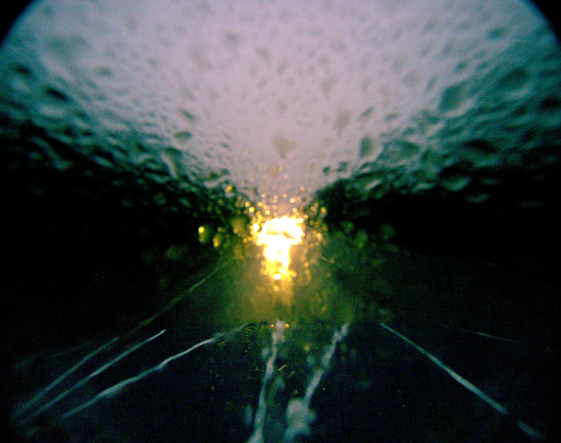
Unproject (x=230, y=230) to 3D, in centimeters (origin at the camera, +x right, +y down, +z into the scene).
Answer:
(-740, 92, 2871)

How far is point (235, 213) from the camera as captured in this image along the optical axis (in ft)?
100

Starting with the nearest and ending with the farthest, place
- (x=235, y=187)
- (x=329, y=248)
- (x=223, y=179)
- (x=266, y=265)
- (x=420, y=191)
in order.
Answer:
(x=266, y=265)
(x=329, y=248)
(x=420, y=191)
(x=223, y=179)
(x=235, y=187)

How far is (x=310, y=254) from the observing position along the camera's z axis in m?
10.1

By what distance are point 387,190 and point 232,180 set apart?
177 ft

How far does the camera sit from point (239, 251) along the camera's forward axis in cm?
1181

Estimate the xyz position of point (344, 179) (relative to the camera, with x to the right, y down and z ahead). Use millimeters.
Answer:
(13344, -9381, 41582)

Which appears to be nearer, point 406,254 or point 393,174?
point 406,254

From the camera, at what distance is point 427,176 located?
14.0 meters

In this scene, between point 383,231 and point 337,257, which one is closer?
point 337,257

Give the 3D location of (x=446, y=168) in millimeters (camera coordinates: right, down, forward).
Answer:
(12232, -4115, 14630)

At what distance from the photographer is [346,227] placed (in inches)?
1188

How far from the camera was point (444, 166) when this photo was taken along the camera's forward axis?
1652cm

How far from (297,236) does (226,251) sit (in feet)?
36.4

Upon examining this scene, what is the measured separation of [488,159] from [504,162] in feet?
5.76

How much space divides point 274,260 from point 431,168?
15.6 meters

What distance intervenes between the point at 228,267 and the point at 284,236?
51.1 ft

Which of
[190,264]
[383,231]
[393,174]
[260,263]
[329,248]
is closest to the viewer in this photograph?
[260,263]

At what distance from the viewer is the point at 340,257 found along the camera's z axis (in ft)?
29.7

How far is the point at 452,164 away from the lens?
15.1m

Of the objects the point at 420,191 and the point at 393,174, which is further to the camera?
the point at 393,174

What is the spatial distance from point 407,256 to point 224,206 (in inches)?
1101

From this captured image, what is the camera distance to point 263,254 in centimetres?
1011
